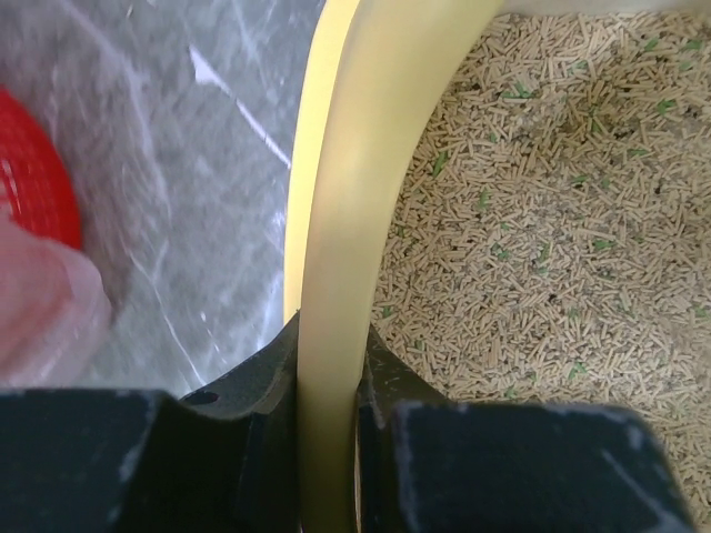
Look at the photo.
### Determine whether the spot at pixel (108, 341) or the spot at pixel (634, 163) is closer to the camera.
spot at pixel (634, 163)

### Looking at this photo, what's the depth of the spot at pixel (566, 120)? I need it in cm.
17.9

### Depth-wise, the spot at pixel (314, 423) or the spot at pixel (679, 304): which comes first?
spot at pixel (314, 423)

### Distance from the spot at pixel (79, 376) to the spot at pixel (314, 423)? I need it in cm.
25.8

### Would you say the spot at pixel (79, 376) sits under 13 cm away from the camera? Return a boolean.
False

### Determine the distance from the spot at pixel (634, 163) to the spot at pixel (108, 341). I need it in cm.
30.3

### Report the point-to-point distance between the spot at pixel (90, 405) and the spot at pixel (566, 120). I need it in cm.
19.5

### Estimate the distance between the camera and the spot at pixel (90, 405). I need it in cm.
3.4

